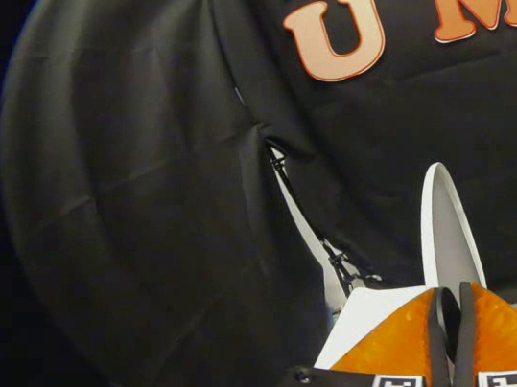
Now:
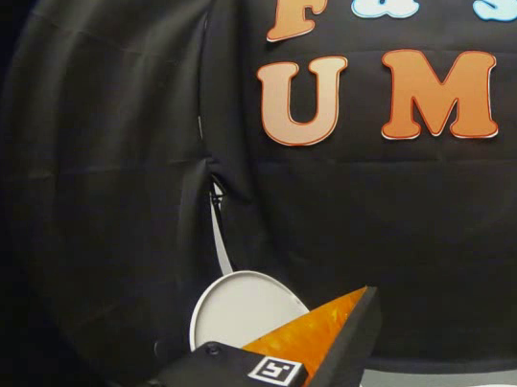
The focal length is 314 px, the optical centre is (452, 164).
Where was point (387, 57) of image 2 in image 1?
out of view
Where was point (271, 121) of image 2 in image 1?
[315, 62]
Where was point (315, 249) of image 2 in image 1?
[400, 182]
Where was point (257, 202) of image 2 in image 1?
[325, 151]
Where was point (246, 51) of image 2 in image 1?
[262, 12]
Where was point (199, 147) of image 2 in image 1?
[246, 116]
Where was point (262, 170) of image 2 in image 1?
[318, 116]
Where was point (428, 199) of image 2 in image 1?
[505, 100]
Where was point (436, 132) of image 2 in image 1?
[492, 25]
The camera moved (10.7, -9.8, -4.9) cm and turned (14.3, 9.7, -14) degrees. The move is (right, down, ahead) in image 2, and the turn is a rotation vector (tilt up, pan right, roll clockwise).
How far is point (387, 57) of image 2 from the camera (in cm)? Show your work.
In image 1: out of view, so can't triangulate
Depth ≈ 99.5 cm
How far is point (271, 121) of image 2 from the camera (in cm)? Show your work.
In image 1: (315, 62)
Lens distortion: too large to triangulate
Depth ≈ 96.8 cm
